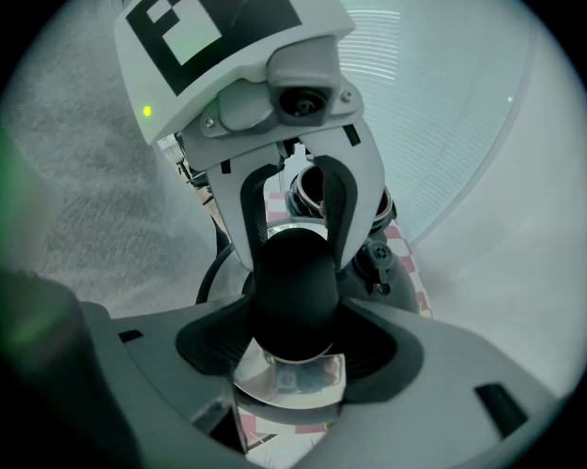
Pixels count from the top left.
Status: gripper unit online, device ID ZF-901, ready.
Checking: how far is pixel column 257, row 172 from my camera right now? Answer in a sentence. Its depth is about 3.7 in.
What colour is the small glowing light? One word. Green
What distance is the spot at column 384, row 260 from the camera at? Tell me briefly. Around 4.7 in.
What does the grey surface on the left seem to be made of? Carpet or soft fabric
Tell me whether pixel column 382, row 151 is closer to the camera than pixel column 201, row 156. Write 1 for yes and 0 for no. 0
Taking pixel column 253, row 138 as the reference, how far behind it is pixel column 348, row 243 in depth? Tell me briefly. Something like 1.2 in.
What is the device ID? ZF-901
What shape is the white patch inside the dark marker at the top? Roughly square, with a checkered corner
